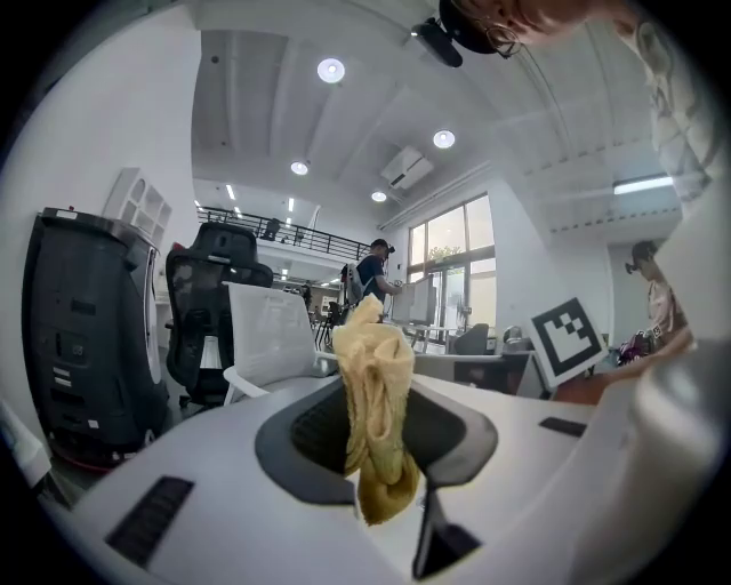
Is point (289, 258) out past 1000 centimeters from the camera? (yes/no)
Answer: no
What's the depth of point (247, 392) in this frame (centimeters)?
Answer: 37.2 centimeters
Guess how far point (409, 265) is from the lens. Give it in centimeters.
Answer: 601.2 centimeters
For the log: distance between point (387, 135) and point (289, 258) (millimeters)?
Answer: 4556 millimeters
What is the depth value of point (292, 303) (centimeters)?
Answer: 89.0 centimeters
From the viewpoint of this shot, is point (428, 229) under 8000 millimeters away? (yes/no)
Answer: yes
